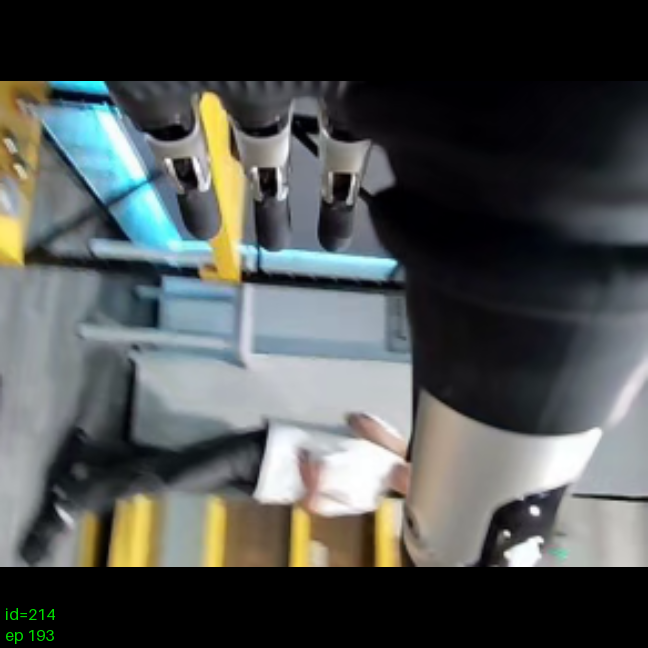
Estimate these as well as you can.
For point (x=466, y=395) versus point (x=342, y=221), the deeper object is point (x=342, y=221).
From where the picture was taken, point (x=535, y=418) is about 3.5 inches away.
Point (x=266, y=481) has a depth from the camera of 58.3 inches.
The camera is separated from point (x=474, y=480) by 4.3 inches.
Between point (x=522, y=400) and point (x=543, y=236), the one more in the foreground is point (x=543, y=236).
